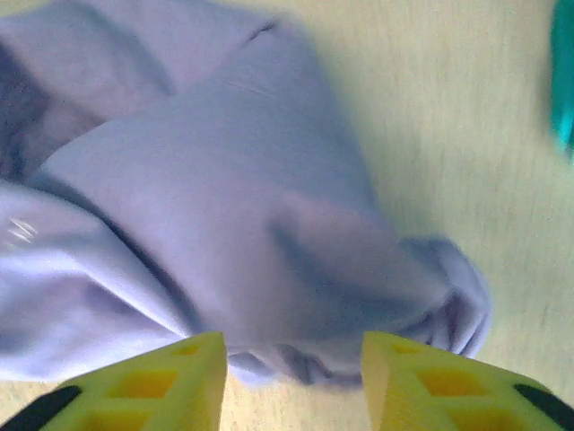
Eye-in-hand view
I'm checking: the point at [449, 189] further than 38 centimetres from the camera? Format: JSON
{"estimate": false}
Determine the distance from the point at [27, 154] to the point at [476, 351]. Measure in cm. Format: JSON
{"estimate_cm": 35.0}
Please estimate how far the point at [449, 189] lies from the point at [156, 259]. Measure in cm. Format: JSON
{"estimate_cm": 20.0}
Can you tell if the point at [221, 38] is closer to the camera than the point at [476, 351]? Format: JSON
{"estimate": false}
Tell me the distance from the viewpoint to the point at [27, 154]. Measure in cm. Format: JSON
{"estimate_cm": 27.5}
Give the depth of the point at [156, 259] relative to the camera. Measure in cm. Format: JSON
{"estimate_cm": 20.2}
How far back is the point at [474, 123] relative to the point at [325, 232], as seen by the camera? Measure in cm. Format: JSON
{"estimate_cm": 5.8}
